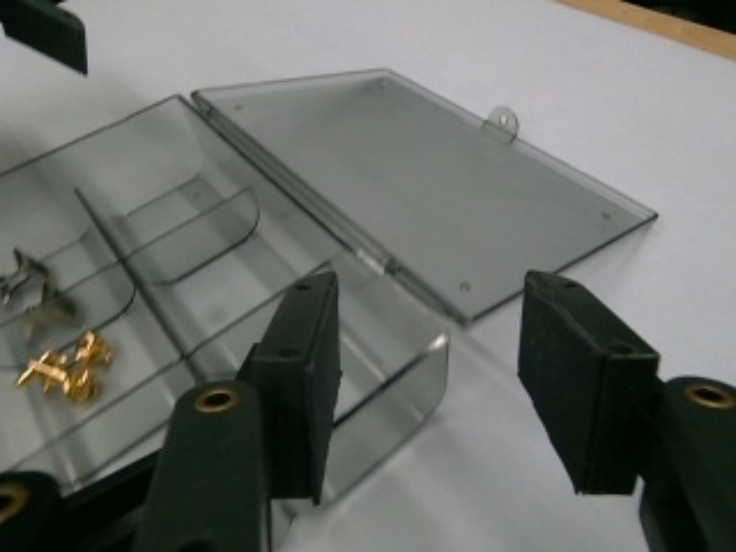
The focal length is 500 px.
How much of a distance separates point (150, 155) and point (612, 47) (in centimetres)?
27.6

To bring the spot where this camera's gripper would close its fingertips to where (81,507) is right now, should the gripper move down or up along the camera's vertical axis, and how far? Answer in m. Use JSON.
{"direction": "down", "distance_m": 0.019}

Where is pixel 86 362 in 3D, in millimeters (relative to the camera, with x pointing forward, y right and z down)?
(186, -103, 32)

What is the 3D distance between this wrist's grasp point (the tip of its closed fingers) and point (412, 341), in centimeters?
7.1

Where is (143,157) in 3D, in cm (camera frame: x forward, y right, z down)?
(23.8, -10.5, -5.6)

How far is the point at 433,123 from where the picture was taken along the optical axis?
0.897ft

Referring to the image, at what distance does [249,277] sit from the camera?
0.707 feet

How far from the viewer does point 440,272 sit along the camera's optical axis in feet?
0.678

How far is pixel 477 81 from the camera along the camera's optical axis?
0.295m

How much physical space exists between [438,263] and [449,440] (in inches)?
2.99

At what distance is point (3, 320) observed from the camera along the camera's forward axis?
0.216 meters

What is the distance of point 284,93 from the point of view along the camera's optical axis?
0.309 metres

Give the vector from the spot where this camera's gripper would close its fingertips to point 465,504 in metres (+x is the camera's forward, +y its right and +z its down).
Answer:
(0.038, 0.017, 0.061)

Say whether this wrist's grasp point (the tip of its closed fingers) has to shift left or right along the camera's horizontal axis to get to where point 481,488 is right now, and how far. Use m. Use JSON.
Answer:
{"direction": "right", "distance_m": 0.022}

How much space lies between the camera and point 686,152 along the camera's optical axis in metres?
0.237

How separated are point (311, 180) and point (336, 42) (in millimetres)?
144

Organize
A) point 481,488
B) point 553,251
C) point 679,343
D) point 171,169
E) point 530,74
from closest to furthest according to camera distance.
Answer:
point 481,488 → point 679,343 → point 553,251 → point 171,169 → point 530,74

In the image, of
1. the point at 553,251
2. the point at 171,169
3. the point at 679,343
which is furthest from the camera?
the point at 171,169

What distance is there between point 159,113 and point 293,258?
3.63 inches

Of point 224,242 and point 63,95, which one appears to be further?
point 63,95

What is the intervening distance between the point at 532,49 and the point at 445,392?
242mm

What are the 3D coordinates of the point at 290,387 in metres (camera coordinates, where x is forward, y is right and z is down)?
(0.071, -0.011, 0.016)

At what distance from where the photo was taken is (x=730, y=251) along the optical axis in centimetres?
19.8

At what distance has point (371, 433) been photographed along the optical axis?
14.0 cm

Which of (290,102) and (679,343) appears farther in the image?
(290,102)

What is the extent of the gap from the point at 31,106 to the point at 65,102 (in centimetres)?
2.3

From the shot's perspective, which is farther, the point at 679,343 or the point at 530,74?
the point at 530,74
